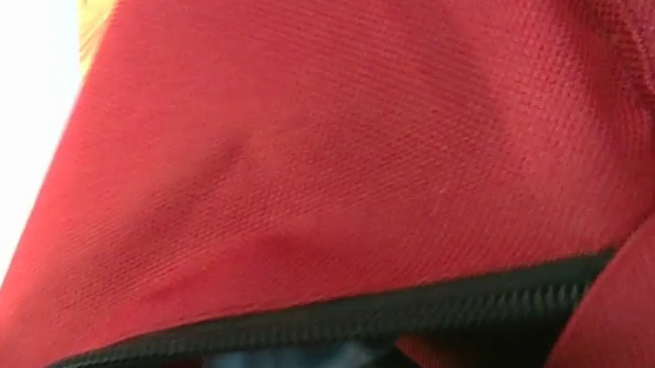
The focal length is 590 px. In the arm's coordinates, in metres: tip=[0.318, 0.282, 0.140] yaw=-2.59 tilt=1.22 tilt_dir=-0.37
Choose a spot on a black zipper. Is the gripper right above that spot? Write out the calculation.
Black zipper: at (531, 295)
Where the gripper would land: (227, 342)
Error right in the image ~ 0.075 m
Error up in the image ~ 0.016 m
Image right, in the arm's axes = (cos(yaw), sin(yaw)) = (cos(-2.59), sin(-2.59)) = (-0.852, -0.524)
Image up, in the arm's axes = (-sin(yaw), cos(yaw)) = (0.524, -0.852)
Move = error right * image right + error up * image up = 0.075 * (-0.852, -0.524) + 0.016 * (0.524, -0.852) = (-0.056, -0.053) m
New position = tip + move = (0.318, 0.282) + (-0.056, -0.053) = (0.262, 0.229) m
Length of the move = sqrt((-0.056)**2 + (-0.053)**2) = 0.077 m
Lined up (within 0.02 m)? 0.077 >= 0.02, so no
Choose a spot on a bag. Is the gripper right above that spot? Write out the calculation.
Bag: at (409, 139)
Where the gripper would land: (227, 342)
Error right in the image ~ 0.056 m
Error up in the image ~ 0.042 m
Image right, in the arm's axes = (cos(yaw), sin(yaw)) = (cos(-2.59), sin(-2.59)) = (-0.852, -0.524)
Image up, in the arm's axes = (-sin(yaw), cos(yaw)) = (0.524, -0.852)
Move = error right * image right + error up * image up = 0.056 * (-0.852, -0.524) + 0.042 * (0.524, -0.852) = (-0.026, -0.065) m
New position = tip + move = (0.318, 0.282) + (-0.026, -0.065) = (0.292, 0.217) m
Length of the move = sqrt((-0.026)**2 + (-0.065)**2) = 0.070 m
Lined up (within 0.02 m)? 0.070 >= 0.02, so no
